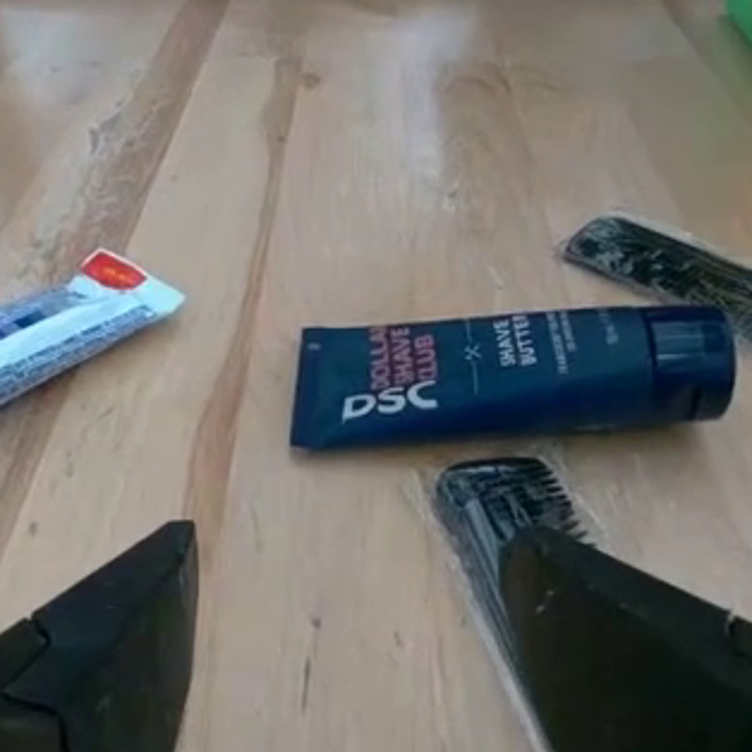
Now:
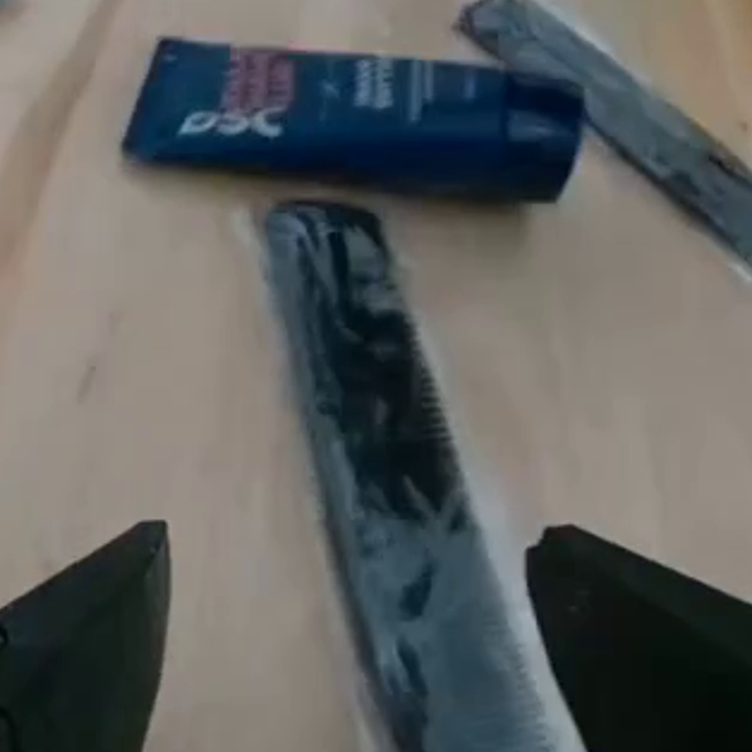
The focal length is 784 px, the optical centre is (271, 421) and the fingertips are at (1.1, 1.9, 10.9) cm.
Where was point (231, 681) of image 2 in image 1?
out of view
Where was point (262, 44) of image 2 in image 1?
[396, 319]
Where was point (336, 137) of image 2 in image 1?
[491, 400]
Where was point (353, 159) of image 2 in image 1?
[510, 416]
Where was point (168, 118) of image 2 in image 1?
[328, 406]
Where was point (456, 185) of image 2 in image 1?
[615, 422]
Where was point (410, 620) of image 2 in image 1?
out of view
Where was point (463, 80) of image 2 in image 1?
[601, 324]
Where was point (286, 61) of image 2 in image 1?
[423, 332]
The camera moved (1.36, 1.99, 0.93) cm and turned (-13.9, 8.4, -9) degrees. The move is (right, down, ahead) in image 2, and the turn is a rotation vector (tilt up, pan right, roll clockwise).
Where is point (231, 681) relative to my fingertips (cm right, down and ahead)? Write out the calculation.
In image 1: out of view, so can't triangulate
Depth: about 12.7 cm
Right of the camera = (x - centre x) * depth / focal length = (231 - 271) * 12.7 / 784 = -0.6 cm
Down from the camera = (y - centre y) * depth / focal length = (681 - 421) * 12.7 / 784 = 4.2 cm
From the fingertips = (right, down, depth) - fingertips = (-0.6, 4.2, 12.7) - (1.1, 1.9, 10.9) = (-1.7, 2.3, 1.8) cm
Would closing now pinch that exact spot? no
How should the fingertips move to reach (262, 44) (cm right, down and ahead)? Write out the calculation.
In image 1: (396, 319)
Lens distortion: small
Without the rotation = (396, 319) rotated by (13.9, -8.4, 9) degrees = (314, 132)
Disparity in y = 132 - 44 = 88 px
Pixels from centre = 132 - 421 = -289 px
Depth = (focal length * move down - pixels from centre * move ahead) / disparity = (784 * 1.99 - (-289) * 0.93) / 88 = (1560.16 - (-268.77)) / 88 = 1828.93 / 88 = 20.8 cm
Right of the camera = (x - centre x) * depth / focal length = (262 - 271) * 20.8 / 784 = -0.2 cm
Down from the camera = (y - centre y) * depth / focal length = (44 - 421) * 20.8 / 784 = -10.0 cm
From the fingertips = (right, down, depth) - fingertips = (-0.2, -10.0, 20.8) - (1.1, 1.9, 10.9) = (-1.3, -11.9, 9.9) cm
Would closing now pinch that exact spot? no
